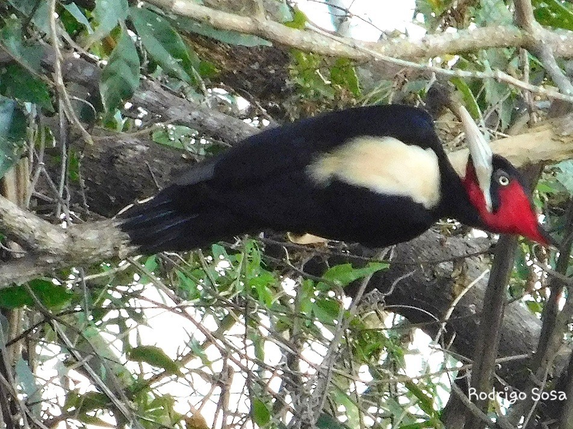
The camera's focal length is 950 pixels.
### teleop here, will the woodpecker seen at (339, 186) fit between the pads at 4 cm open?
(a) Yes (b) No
(b) No

